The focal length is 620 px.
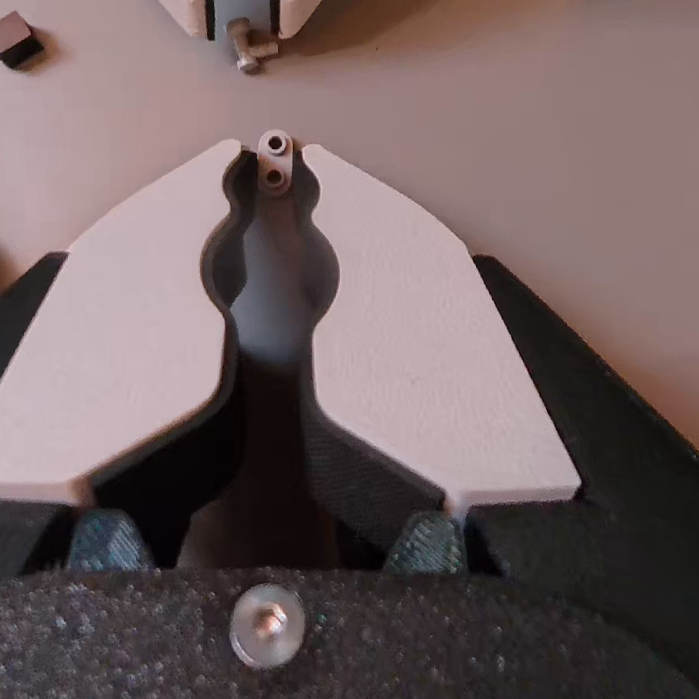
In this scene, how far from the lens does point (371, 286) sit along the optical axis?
0.295 feet

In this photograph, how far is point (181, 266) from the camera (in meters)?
0.088

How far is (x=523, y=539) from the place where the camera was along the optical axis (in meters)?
0.068

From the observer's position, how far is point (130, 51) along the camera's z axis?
0.135 m

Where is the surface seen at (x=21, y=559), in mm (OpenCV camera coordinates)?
(-30, 18, 60)

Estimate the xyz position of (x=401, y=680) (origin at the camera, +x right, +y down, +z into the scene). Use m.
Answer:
(0.003, 0.023, 0.055)

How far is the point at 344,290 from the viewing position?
0.088 m

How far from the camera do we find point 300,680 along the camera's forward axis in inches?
2.11

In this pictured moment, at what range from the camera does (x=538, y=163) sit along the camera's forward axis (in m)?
0.144

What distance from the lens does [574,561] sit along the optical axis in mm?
67

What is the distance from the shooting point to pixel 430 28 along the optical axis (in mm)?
141
